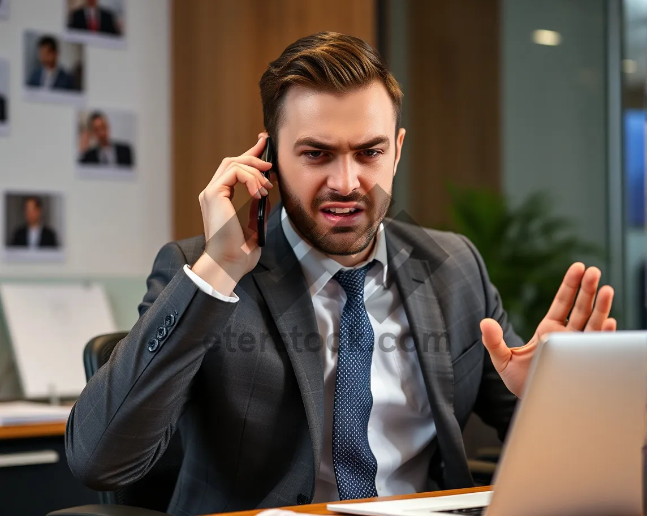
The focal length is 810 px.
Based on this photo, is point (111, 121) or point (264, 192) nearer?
point (264, 192)

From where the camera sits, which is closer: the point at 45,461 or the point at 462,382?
the point at 462,382

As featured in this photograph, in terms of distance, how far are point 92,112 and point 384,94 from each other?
183 centimetres

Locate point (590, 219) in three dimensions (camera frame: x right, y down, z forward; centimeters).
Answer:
(97, -14, 295)

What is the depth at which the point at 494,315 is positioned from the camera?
1739 millimetres

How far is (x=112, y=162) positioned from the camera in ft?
10.2

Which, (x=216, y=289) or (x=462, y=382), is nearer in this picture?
(x=216, y=289)

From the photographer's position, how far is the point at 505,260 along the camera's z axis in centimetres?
317

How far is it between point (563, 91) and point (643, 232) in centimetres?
60

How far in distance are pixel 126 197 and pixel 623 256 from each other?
72.7 inches

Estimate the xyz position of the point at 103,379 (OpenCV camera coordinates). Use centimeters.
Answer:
(-35, 19, 129)

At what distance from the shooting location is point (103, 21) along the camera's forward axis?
10.1ft

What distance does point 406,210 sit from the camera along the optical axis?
348 centimetres

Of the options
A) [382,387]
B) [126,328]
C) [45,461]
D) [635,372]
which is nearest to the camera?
[635,372]

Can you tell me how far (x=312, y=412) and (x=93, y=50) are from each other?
7.12 feet

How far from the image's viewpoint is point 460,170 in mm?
3348

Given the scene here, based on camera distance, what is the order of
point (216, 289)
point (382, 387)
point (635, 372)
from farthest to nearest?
point (382, 387)
point (216, 289)
point (635, 372)

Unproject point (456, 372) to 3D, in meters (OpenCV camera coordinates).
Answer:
(0.26, 0.22, 1.59)

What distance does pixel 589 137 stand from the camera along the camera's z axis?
9.64 ft

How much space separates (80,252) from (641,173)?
2023 mm

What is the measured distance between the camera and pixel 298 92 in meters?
1.49

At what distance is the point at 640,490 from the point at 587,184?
2.18 meters

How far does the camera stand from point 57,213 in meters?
2.98
